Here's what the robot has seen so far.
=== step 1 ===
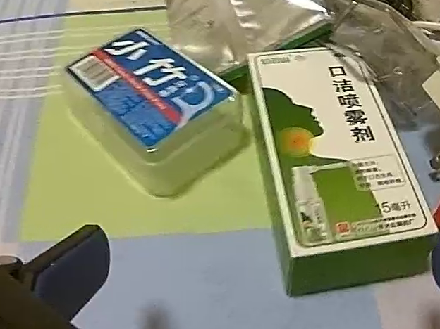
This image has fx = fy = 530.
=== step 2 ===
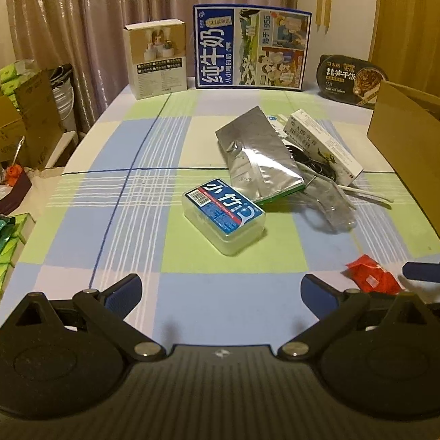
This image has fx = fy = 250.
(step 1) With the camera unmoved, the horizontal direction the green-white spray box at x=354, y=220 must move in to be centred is left.
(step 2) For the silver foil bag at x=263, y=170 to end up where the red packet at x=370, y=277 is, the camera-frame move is 0.092 m to the right, 0.112 m down and 0.088 m back.
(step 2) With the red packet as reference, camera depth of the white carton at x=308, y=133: farther.
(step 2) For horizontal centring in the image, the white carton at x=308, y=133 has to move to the left.
